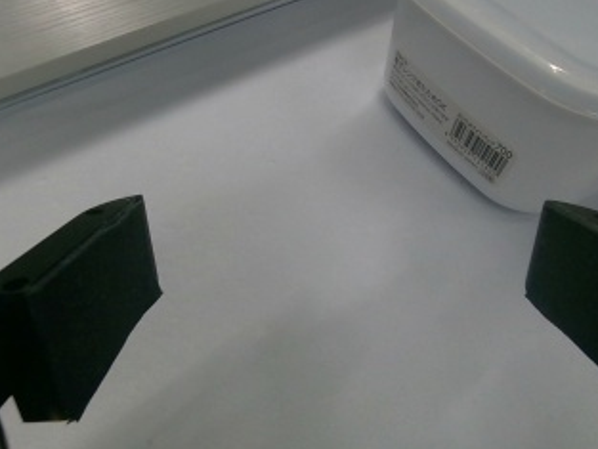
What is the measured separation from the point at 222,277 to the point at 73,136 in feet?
0.33

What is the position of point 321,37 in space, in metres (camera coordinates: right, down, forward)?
(0.013, -0.105, 0.232)

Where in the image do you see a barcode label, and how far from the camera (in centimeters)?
[480,148], 15.6 centimeters

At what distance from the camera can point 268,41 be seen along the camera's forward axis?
22.8 cm

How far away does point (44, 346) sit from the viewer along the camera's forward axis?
0.06 meters

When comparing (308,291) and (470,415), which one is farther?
(308,291)

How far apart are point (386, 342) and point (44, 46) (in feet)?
0.66

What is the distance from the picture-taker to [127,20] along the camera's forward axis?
20.9 centimetres

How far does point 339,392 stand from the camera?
127mm

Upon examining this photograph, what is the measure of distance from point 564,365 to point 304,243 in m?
0.10

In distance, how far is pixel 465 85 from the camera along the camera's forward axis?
0.15 m

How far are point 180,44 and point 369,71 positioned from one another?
10.2cm

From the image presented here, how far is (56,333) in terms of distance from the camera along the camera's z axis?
2.61 inches

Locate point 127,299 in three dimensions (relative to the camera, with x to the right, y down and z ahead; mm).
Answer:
(-35, 15, 86)

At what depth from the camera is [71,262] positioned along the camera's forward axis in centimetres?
7.0

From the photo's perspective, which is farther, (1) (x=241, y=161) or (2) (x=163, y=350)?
(1) (x=241, y=161)

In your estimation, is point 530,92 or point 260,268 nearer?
point 530,92

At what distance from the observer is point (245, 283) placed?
147 mm
